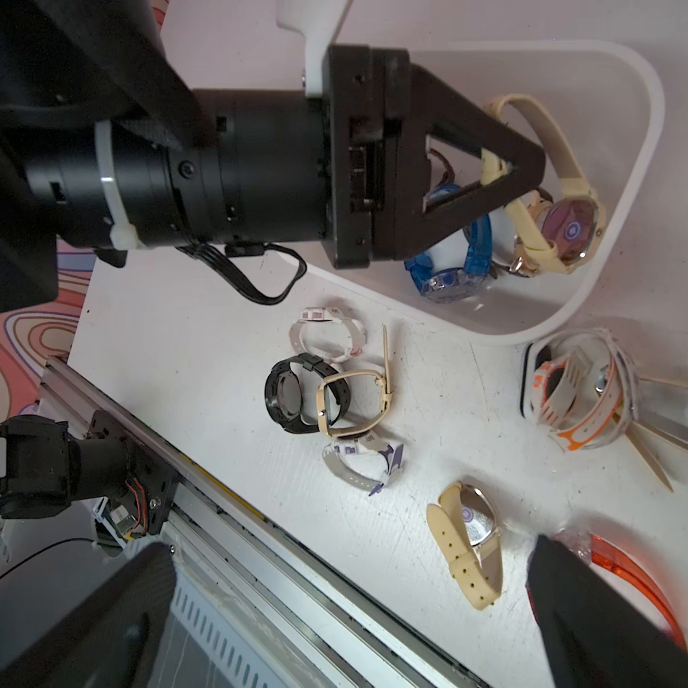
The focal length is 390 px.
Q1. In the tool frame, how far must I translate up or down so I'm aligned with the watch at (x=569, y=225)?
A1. up: 4.9cm

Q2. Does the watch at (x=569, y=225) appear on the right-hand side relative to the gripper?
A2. yep

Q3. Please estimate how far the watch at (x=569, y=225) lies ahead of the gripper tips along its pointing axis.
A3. ~14.7cm

